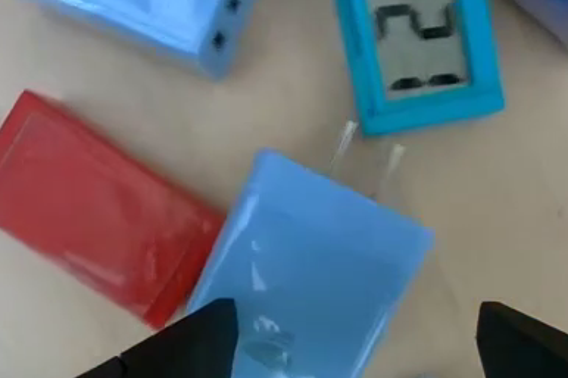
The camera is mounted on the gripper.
To crop this photo so the light blue block at (306, 299) is cut out but the red block at (87, 225) stays in, which side should be trimmed: left or right?

right

Working right-to-left across the frame, which of the red block at (87, 225) and the light blue block at (306, 299) gets handled last, the red block at (87, 225) or the light blue block at (306, 299)?

the red block

If a printer prints this photo starting from its top edge, which of the red block at (87, 225) or the light blue block at (306, 299) gets printed first?

the red block

